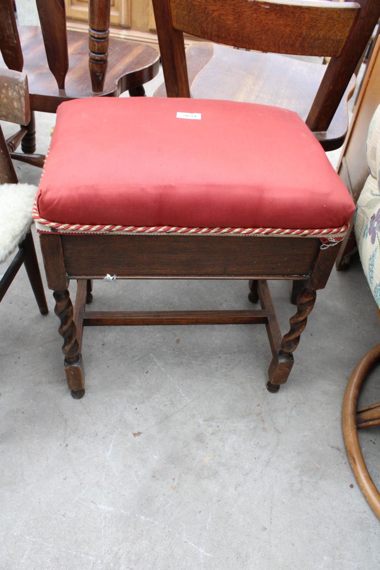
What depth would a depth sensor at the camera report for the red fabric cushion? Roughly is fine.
1.2 m
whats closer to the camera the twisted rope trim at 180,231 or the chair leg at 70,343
the twisted rope trim
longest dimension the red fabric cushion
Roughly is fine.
0.5 m
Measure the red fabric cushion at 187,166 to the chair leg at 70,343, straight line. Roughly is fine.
0.5 m
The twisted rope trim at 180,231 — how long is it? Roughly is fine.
0.6 m
